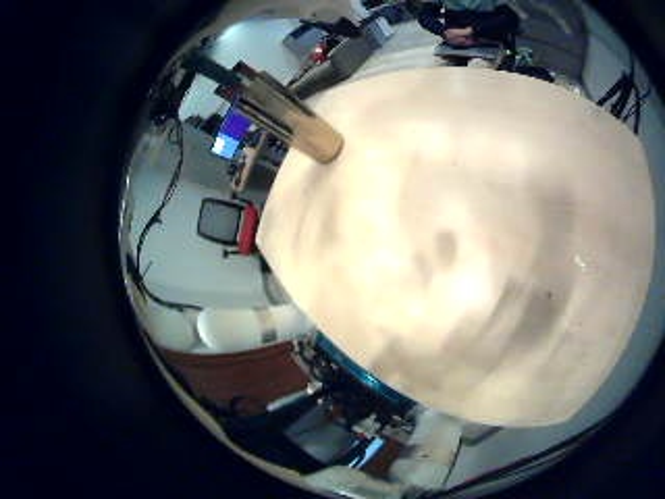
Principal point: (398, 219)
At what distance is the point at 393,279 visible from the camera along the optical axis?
256 mm

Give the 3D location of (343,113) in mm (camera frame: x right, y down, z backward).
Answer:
(-183, -353, -439)

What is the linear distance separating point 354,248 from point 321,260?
103mm

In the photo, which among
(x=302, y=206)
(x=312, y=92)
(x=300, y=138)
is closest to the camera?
(x=300, y=138)

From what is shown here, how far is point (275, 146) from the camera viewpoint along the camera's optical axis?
1.725 m

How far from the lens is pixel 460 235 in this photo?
23.0 cm

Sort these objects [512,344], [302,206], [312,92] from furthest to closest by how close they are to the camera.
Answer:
[312,92], [302,206], [512,344]

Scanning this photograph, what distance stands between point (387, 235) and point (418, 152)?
0.172m

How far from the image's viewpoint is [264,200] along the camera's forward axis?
183.2cm

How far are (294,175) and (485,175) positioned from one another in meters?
0.567

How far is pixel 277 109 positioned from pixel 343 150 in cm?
19.7

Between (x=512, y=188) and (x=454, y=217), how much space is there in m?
0.107

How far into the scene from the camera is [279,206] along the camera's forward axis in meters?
0.470

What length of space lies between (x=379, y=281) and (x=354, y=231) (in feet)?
0.367

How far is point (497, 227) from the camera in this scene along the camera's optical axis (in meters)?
0.210

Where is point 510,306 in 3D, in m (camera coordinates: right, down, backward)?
(0.162, 0.127, -0.177)

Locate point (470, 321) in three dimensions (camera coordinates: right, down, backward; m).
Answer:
(0.107, 0.152, -0.194)

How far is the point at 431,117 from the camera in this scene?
11.78 inches

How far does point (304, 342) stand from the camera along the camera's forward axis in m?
0.347

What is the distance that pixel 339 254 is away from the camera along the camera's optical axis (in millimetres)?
313

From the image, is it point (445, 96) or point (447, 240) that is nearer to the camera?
point (447, 240)

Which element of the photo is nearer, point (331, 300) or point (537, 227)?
point (537, 227)
